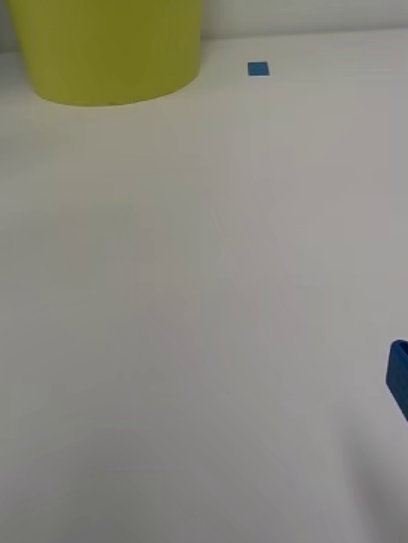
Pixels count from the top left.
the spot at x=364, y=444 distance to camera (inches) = 9
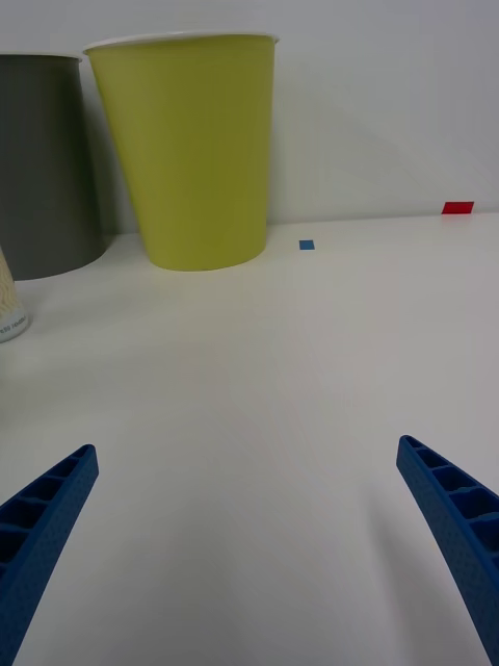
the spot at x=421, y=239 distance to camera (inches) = 21
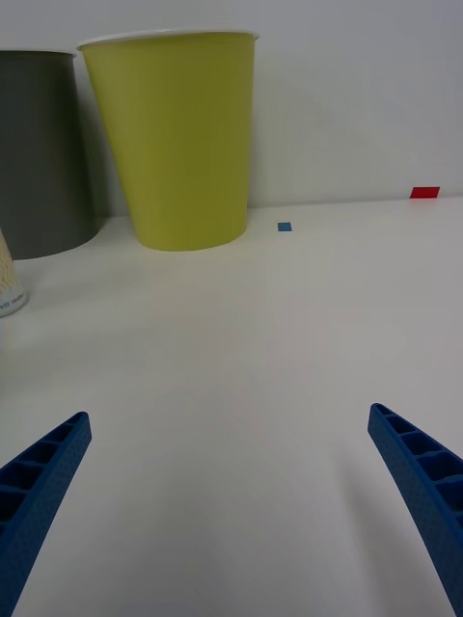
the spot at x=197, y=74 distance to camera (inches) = 15
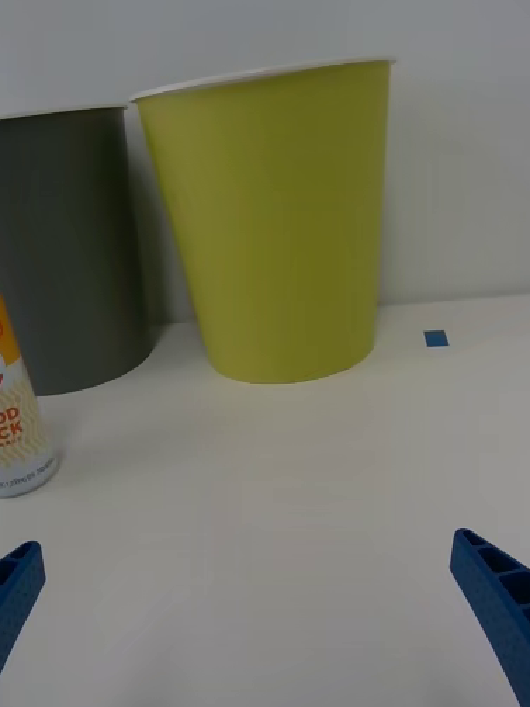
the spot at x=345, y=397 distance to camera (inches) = 17
